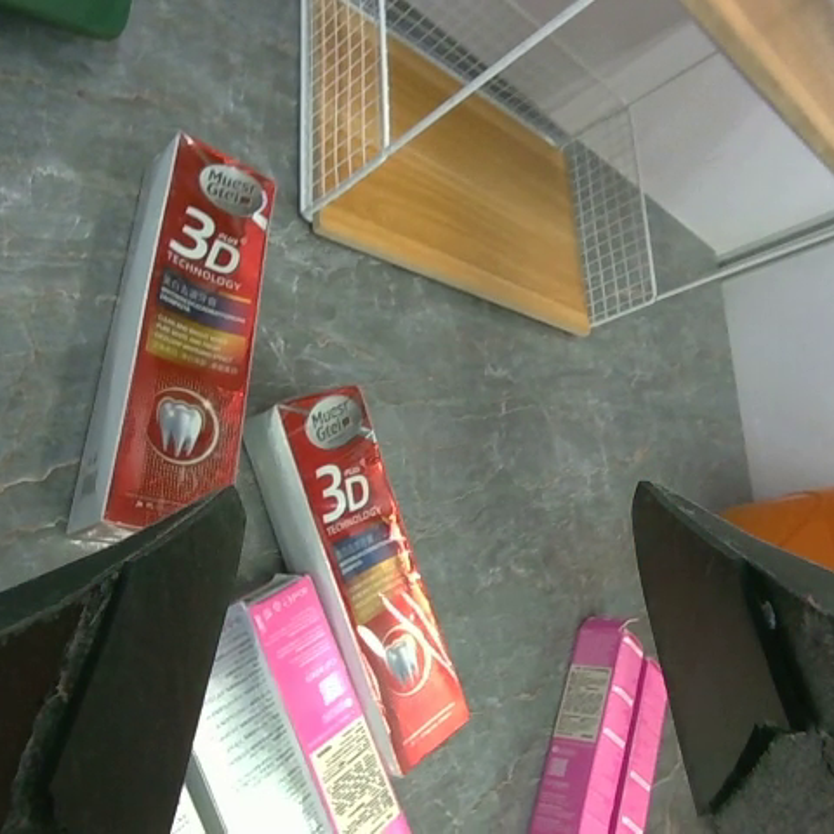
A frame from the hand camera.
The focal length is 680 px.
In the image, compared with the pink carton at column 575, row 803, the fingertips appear higher.
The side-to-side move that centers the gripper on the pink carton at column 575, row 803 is 3 in right.
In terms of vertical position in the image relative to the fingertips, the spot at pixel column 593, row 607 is further down.
